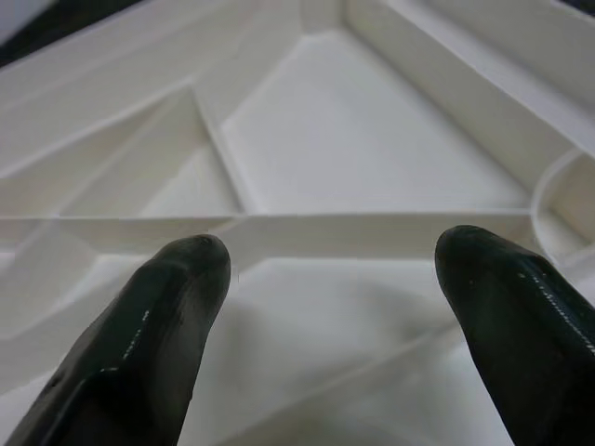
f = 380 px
Q: What's the depth to pixel column 147, row 288? No need to be exact.
A: I'd say 7 cm.
Q: What's the depth to pixel column 483, row 271? No need to be exact.
A: I'd say 7 cm.
Q: What's the depth to pixel column 89, row 271? No need to be exact.
A: I'd say 16 cm.
Q: What's the depth to pixel column 139, row 273? No need to be exact.
A: I'd say 7 cm.
Q: What's the depth to pixel column 364, row 65? No need to be exact.
A: I'd say 21 cm.
Q: What's the depth to pixel column 265, row 270? No need to be exact.
A: I'd say 16 cm.
